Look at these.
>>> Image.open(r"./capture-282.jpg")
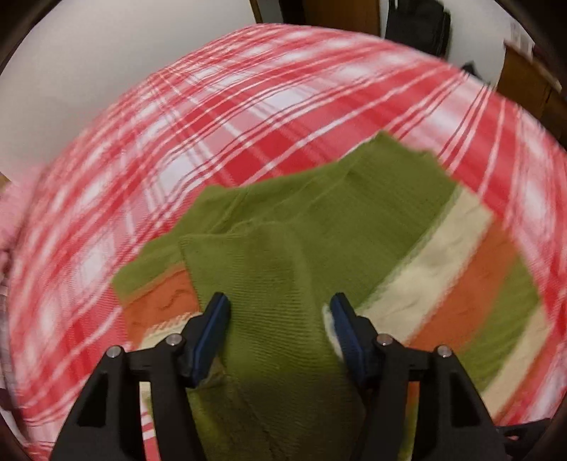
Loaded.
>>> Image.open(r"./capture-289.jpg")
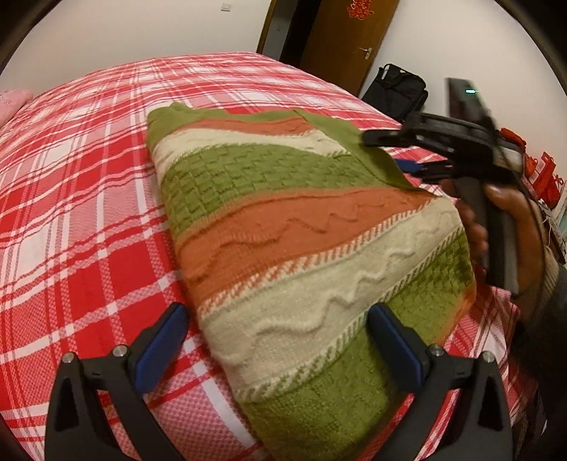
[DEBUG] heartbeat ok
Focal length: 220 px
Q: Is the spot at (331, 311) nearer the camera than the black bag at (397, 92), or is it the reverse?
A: spot at (331, 311)
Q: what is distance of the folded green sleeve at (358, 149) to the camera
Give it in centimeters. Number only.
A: 19.4
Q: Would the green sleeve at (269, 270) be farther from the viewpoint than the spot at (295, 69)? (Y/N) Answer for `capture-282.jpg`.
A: N
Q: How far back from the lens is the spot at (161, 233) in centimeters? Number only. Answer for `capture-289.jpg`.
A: 13.4
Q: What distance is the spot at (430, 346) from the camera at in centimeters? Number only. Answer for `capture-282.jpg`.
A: 8.8
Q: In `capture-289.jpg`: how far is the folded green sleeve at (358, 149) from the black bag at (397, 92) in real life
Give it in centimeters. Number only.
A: 199.2
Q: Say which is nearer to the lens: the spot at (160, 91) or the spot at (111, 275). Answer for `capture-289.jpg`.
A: spot at (111, 275)
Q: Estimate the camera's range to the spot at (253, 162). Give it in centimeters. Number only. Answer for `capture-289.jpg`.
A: 13.0
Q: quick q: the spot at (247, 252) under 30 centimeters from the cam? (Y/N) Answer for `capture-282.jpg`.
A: Y
